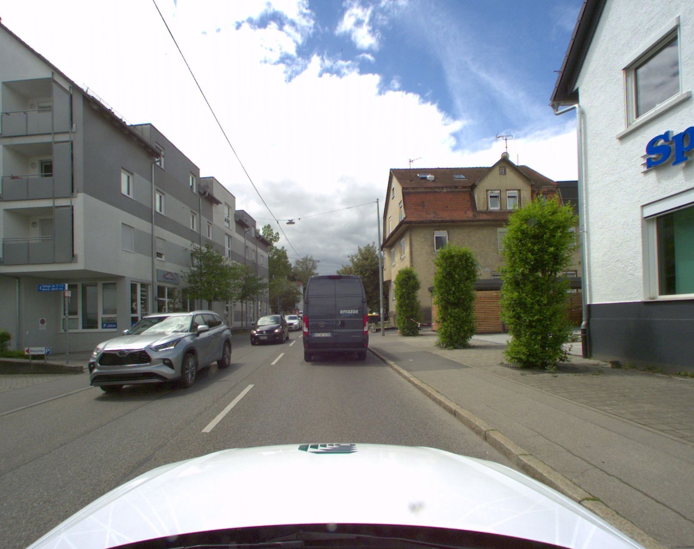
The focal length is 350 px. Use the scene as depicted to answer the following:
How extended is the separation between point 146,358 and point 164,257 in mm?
16739

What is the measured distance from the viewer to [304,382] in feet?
24.9

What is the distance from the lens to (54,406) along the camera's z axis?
595 cm

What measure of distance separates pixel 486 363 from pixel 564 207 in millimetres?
3836

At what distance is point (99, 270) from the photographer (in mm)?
15660

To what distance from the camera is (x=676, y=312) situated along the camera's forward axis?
23.1 feet

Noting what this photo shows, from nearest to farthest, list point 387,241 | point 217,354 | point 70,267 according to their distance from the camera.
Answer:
point 217,354
point 70,267
point 387,241

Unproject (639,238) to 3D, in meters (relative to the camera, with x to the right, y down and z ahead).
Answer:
(6.10, -0.70, 7.98)

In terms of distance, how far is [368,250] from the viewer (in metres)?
41.8

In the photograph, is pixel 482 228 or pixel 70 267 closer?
pixel 70 267

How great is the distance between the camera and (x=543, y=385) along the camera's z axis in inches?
246

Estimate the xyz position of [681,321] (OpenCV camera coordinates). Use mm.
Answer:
(6146, 895, 6914)

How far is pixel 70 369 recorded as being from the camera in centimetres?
960

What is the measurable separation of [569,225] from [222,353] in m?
9.20

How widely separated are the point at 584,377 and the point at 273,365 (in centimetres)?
749

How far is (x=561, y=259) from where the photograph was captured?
7908 millimetres

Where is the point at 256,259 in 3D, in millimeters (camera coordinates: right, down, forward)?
(-10990, -1645, 41849)

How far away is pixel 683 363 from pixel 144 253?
2187 centimetres

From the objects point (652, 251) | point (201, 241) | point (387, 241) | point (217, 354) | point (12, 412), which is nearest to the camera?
point (12, 412)

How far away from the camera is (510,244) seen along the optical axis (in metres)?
8.27

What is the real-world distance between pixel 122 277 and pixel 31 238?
14.3ft

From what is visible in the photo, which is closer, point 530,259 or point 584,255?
point 530,259

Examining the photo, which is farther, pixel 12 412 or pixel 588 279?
pixel 588 279
